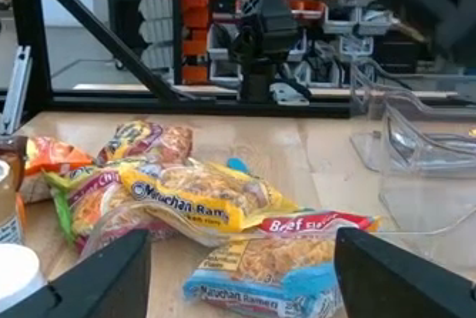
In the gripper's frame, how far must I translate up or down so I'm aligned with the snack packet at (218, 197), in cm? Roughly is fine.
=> 10 down
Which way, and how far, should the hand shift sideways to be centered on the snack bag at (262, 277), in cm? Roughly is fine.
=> 4 to the right
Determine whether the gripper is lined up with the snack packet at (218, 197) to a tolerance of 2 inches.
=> nope
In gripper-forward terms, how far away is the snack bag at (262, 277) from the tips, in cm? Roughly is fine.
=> 18
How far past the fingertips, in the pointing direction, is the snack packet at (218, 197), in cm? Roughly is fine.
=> 25
